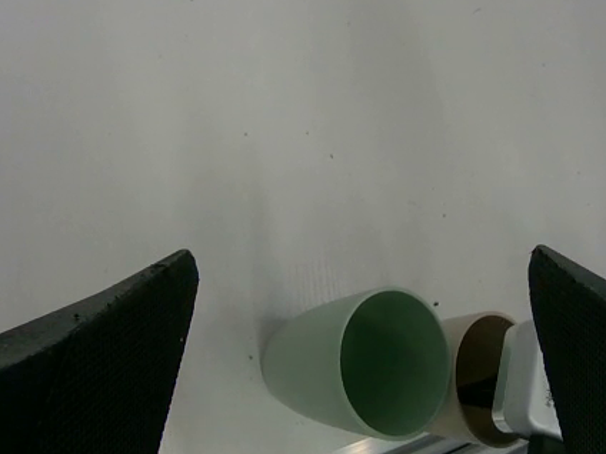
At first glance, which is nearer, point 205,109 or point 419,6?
point 205,109

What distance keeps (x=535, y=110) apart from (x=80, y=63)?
46.1 cm

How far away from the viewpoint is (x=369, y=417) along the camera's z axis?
323 millimetres

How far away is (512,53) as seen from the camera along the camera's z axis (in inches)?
23.27

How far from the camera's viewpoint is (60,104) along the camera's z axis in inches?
13.38

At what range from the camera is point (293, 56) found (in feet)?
1.426

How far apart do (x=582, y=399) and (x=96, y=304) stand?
95 mm

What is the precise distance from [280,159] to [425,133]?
0.506ft

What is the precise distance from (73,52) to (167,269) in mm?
265

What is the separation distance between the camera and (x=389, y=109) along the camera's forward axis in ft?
1.561

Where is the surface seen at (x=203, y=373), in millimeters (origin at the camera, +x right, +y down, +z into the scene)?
(-59, 88, 353)

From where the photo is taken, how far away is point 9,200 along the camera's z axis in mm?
317

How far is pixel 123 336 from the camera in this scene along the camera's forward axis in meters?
0.115

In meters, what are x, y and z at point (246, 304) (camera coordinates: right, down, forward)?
(-0.036, 0.050, 0.375)

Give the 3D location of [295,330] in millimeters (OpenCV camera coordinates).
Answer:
(-4, 60, 336)

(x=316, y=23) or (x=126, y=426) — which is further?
(x=316, y=23)

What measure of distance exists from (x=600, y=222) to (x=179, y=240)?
1.606 feet

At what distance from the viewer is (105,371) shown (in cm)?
10.8

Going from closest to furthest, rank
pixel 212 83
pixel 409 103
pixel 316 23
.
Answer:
pixel 212 83
pixel 316 23
pixel 409 103

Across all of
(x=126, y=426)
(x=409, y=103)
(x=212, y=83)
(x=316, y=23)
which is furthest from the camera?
(x=409, y=103)

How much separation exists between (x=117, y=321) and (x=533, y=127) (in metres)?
0.564

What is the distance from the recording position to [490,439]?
32.3cm
